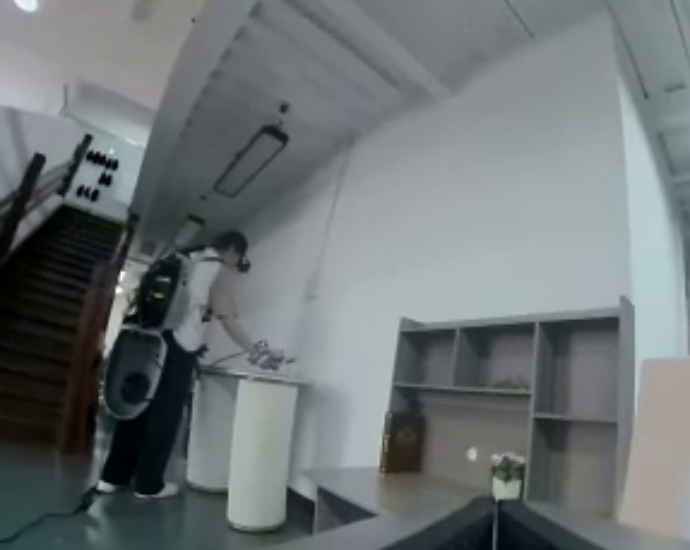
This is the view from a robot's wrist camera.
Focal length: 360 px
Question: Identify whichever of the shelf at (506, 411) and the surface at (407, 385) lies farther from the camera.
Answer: The surface at (407, 385) sits farther back.

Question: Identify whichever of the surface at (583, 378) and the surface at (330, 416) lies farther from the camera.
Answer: The surface at (330, 416) sits farther back.

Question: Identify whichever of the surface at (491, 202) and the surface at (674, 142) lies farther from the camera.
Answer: The surface at (674, 142) sits farther back.

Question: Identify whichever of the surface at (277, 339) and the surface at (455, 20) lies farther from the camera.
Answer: The surface at (277, 339) sits farther back.

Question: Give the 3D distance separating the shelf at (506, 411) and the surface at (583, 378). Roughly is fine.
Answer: About 0.3 meters.

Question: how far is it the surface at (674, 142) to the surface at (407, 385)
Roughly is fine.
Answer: approx 2.3 meters

